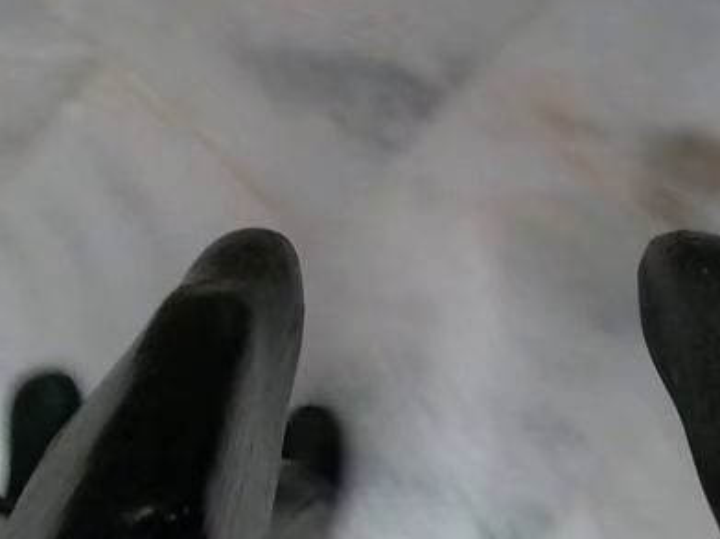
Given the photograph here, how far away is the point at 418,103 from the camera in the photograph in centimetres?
67.5

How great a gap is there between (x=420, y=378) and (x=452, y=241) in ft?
0.398

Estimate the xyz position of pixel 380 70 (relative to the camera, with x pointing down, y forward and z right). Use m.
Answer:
(-0.185, 0.683, 0.019)

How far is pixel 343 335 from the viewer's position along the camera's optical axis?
25.82 inches

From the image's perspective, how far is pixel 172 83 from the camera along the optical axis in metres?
0.697

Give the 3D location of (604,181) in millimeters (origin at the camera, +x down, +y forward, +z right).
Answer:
(-79, 656, 218)

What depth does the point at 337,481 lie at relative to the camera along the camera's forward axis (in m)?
0.643

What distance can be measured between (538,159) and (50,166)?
0.453 m

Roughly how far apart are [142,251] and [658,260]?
0.625 m

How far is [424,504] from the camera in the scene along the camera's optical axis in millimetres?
639

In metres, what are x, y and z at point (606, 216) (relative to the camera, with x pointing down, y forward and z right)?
(-0.047, 0.653, 0.218)

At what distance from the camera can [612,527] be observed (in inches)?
24.97

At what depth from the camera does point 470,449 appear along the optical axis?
0.642m

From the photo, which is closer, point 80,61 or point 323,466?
point 323,466

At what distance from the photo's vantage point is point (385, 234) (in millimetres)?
662

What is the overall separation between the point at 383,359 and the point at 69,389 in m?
0.277

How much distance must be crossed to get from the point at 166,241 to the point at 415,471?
11.70 inches

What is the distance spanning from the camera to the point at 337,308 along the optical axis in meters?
0.659

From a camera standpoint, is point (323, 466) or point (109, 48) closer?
point (323, 466)

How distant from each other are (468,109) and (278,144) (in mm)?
177
